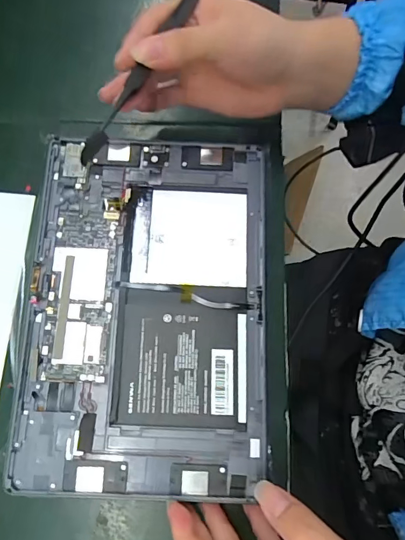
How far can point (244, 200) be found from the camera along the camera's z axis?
1.053ft

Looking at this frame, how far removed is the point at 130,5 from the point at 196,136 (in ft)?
0.524

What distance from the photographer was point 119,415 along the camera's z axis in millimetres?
272

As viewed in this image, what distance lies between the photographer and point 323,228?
109.7 centimetres

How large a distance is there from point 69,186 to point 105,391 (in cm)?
15.5

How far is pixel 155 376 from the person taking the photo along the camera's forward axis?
0.280 m

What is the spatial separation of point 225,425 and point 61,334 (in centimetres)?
12.8

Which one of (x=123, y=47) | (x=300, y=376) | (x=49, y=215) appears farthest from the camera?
(x=300, y=376)

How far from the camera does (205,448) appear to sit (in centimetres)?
27.2

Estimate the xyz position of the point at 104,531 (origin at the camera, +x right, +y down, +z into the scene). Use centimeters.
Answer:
(-6.7, 17.8, 27.5)

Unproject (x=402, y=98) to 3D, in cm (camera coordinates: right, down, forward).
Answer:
(16.9, -14.4, 36.7)

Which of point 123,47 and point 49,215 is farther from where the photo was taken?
point 49,215

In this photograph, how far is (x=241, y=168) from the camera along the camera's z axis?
1.084ft

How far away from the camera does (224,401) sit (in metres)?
0.279

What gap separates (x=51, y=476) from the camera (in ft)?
0.846

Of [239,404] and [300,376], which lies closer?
[239,404]

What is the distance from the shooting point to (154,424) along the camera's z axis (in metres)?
0.272

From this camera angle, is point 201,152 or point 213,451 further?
point 201,152

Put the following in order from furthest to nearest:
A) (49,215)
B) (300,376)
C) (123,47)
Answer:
(300,376)
(49,215)
(123,47)

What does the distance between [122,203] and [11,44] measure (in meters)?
0.205

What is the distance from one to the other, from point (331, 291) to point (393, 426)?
0.594 ft

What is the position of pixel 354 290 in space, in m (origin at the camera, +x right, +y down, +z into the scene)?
(0.165, 0.023, 0.463)

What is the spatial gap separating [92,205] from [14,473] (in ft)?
0.626
